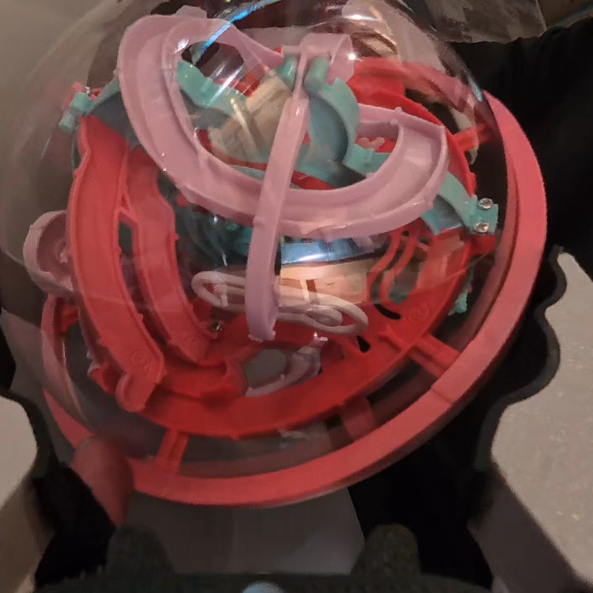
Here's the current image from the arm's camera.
Along the camera's viewing axis, point (x=299, y=246) is 10.4 cm out.
Along the camera's viewing axis, point (x=539, y=494) is 6.8 cm out.
Along the camera's viewing axis, point (x=12, y=398) is 7.6 cm out.
Along the camera's viewing axis, point (x=433, y=77) is 12.1 cm out.
Along the camera's viewing axis, point (x=142, y=99) is 10.2 cm out.
Along the camera's viewing axis, point (x=312, y=45) is 11.1 cm out.
In the real scene, point (x=312, y=45) and point (x=433, y=77) are separated by 3.2 cm, point to point.
The actual distance between point (x=51, y=200) and point (x=299, y=246) is close to 5.9 cm.
